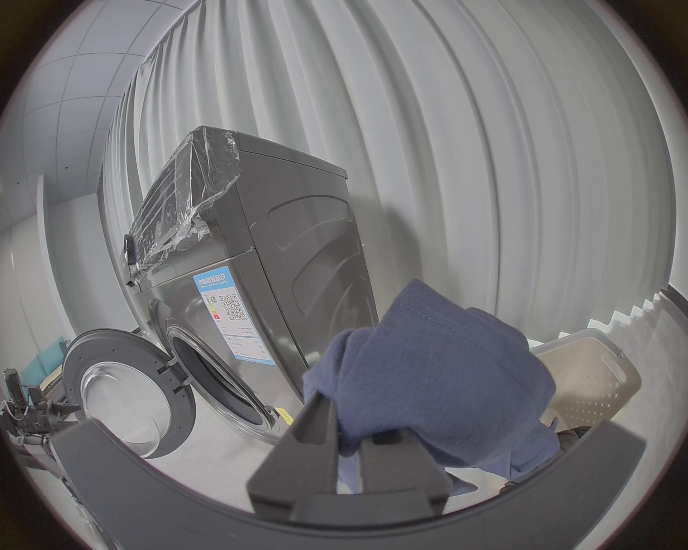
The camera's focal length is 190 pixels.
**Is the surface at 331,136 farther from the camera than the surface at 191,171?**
Yes

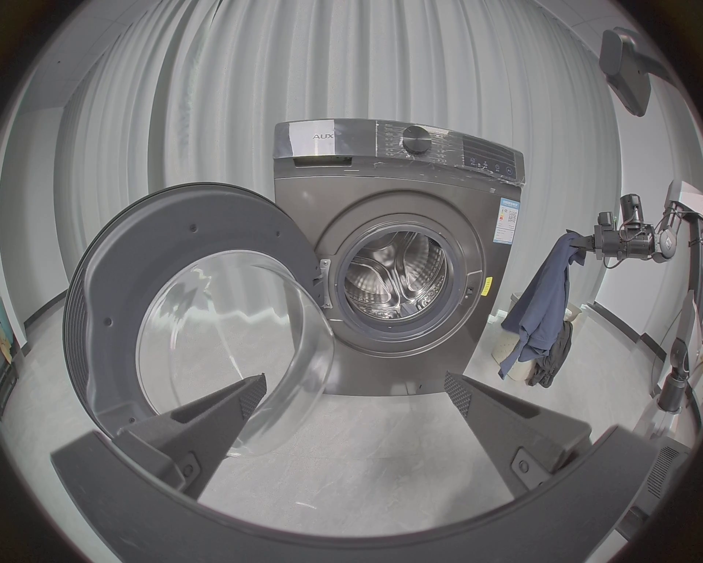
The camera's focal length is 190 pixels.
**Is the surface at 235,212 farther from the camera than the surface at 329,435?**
No

